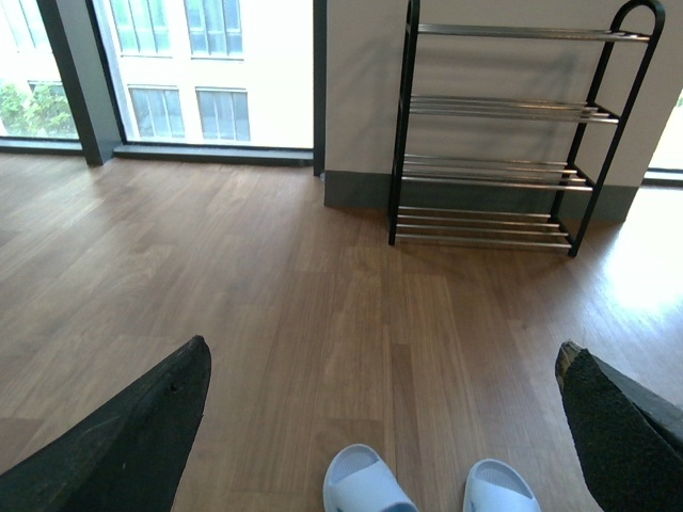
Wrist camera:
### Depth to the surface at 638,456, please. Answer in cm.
7.4 cm

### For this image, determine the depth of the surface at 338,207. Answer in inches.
53.6 in

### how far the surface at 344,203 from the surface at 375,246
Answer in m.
0.287 m

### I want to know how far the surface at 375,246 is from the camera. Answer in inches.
44.7 in

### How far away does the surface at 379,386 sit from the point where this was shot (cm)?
73.1 cm

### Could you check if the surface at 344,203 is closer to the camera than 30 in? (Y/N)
N

